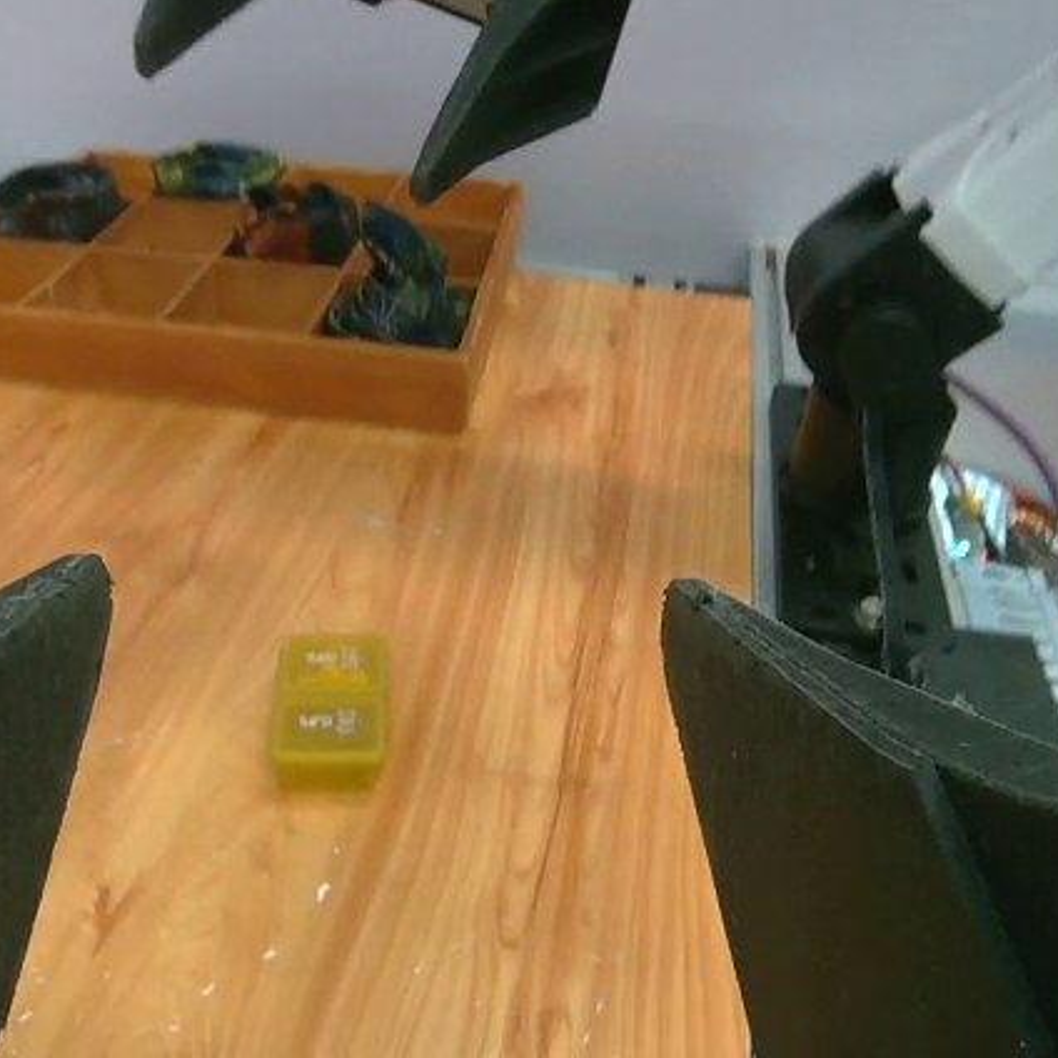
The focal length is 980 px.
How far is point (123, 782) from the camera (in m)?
0.36
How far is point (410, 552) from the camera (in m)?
0.46
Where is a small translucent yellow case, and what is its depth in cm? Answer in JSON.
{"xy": [335, 694], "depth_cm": 35.9}
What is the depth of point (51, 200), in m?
0.60
